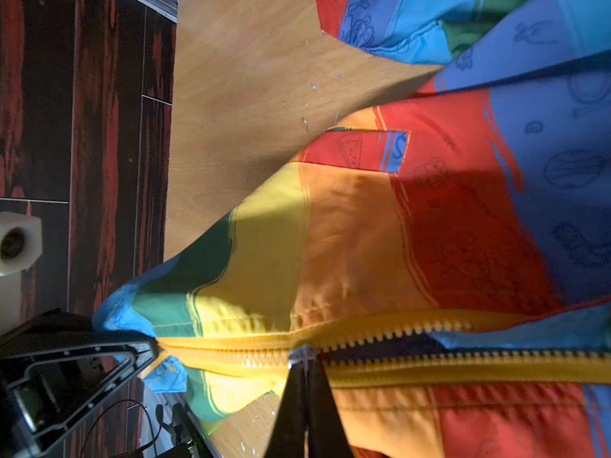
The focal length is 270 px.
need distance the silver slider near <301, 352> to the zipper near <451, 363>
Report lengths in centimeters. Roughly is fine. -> Roughly 5 centimeters
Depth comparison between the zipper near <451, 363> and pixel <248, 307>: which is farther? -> Pixel <248, 307>
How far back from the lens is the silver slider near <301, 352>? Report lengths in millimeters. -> Roughly 95 millimeters
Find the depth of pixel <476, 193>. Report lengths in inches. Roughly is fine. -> Roughly 5 inches
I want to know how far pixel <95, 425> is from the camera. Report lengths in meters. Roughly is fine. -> Roughly 0.07 meters
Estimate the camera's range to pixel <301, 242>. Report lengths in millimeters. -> Roughly 147 millimeters
